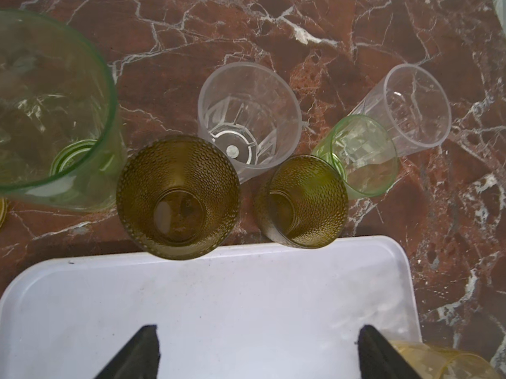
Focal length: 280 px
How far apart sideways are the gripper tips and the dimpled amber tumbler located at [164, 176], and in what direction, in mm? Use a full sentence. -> I need to move sideways to line up with the dimpled amber tumbler located at [164, 176], and the move is 75 mm left.
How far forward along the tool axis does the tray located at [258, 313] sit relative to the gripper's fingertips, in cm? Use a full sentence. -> Only counting the approach direction, the tray located at [258, 313] is forward of the fingertip plane by 12.5 cm.
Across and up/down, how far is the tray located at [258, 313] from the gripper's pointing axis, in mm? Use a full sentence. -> To line the gripper up with the tray located at [258, 313] in its own frame, it should move 2 mm left and 138 mm down.
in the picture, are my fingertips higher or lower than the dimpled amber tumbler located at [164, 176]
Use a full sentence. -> The fingertips are lower in the picture.
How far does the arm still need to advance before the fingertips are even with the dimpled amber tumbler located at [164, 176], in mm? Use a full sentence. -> For the fingertips to be even with the dimpled amber tumbler located at [164, 176], the arm must advance 136 mm.
